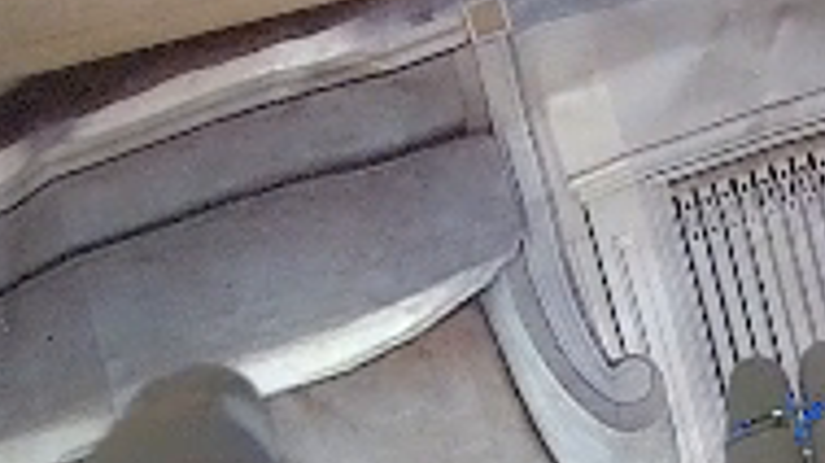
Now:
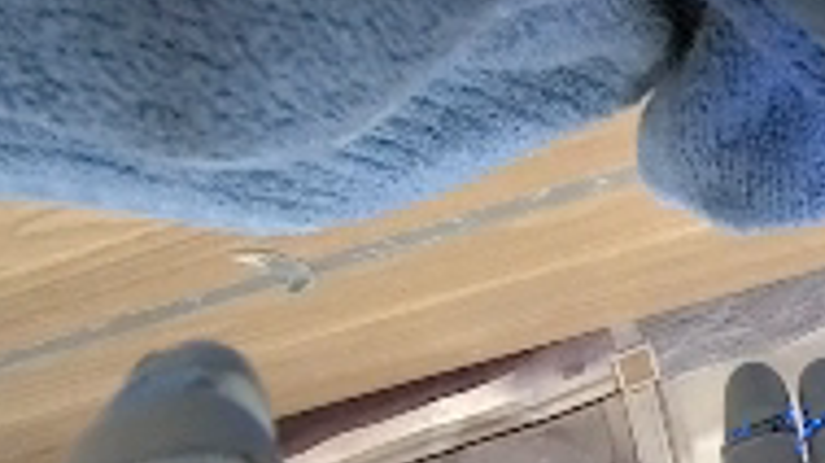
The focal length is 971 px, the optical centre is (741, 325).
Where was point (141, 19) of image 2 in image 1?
out of view
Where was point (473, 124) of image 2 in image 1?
out of view
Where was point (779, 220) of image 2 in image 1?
out of view
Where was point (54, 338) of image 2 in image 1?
out of view
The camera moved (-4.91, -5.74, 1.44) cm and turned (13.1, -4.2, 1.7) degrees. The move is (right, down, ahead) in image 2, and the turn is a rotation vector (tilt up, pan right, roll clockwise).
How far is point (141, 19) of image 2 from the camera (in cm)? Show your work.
Match in image 1: out of view, so can't triangulate
Depth by eye ≈ 13.2 cm
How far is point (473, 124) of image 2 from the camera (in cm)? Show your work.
Match in image 1: out of view, so can't triangulate
Depth by eye ≈ 24.0 cm
